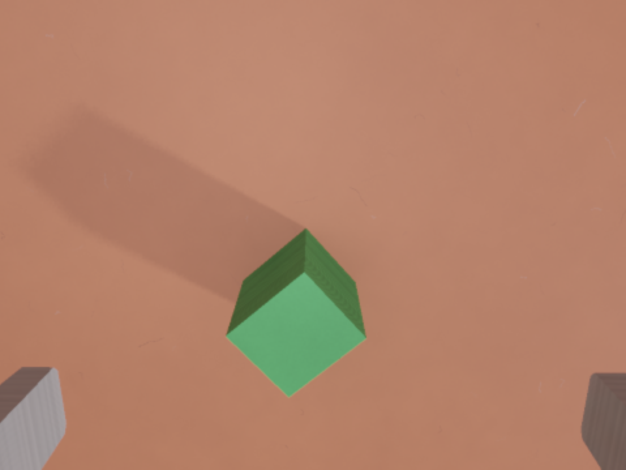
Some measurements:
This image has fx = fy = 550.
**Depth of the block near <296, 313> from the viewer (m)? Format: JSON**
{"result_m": 0.156}

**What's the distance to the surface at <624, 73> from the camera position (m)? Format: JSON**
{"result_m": 0.176}

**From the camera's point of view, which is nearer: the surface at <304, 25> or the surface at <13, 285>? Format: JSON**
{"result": "surface at <304, 25>"}

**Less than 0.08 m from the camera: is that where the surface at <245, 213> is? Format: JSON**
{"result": false}

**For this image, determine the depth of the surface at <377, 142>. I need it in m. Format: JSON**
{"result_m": 0.183}

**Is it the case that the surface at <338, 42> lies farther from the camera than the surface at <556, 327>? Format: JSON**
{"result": false}

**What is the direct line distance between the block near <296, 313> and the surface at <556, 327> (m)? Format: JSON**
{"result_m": 0.108}

